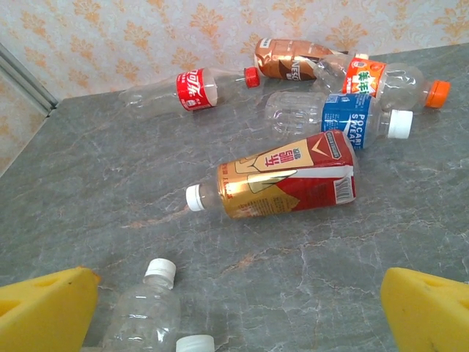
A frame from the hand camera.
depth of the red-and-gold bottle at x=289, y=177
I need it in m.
~0.279 m
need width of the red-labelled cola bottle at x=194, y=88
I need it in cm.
~5.9 cm
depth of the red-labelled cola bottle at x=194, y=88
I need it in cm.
~44.3 cm
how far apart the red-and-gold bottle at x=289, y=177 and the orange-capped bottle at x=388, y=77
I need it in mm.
~181 mm
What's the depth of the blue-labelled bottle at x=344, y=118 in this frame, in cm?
~30.6 cm
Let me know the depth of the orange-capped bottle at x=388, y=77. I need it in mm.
~334 mm
